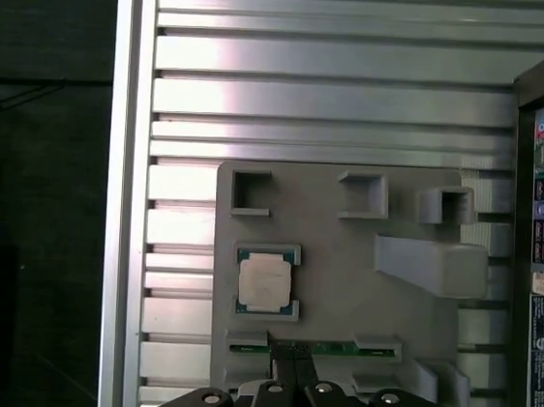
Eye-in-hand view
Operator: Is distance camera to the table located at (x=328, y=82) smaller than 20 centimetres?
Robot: no
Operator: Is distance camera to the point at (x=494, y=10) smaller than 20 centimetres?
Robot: no
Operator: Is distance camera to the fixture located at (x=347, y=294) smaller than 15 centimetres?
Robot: no
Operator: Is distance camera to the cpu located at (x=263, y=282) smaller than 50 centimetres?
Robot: yes
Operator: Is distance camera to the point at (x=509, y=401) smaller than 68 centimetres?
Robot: yes
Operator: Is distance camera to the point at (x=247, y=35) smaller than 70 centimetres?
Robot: yes
